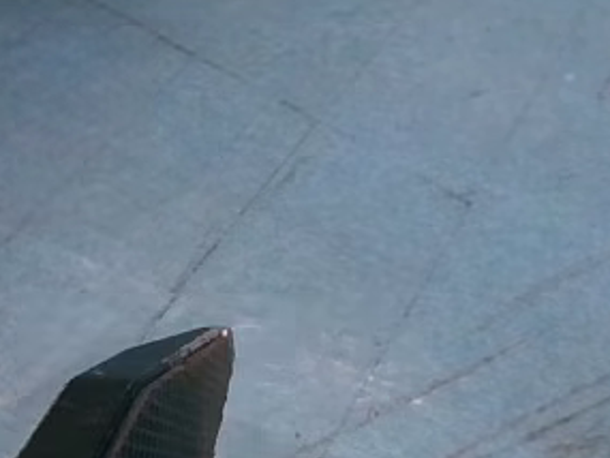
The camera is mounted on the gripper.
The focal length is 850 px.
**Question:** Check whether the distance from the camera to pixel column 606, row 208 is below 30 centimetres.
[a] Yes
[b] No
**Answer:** a

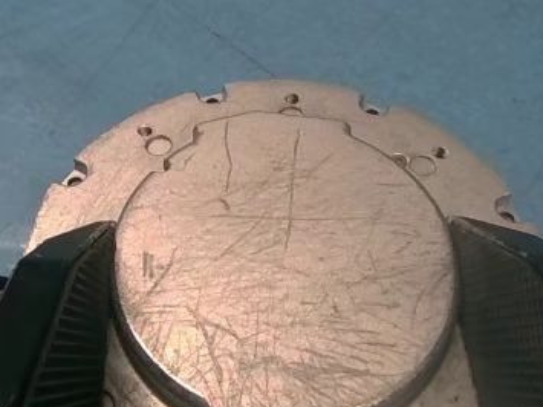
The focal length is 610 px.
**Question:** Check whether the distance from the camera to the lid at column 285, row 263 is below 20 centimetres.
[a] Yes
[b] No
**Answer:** a

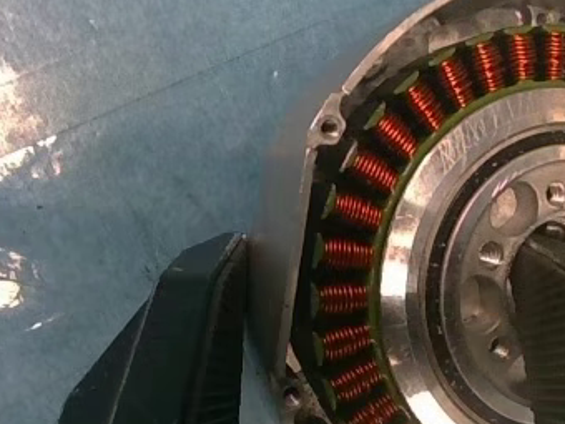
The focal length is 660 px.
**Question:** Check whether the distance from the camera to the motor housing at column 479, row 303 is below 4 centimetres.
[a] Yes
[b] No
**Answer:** b

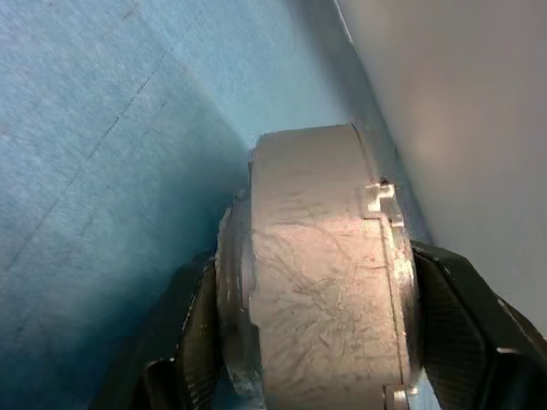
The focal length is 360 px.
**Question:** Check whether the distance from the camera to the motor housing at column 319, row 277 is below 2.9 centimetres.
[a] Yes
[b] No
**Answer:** b

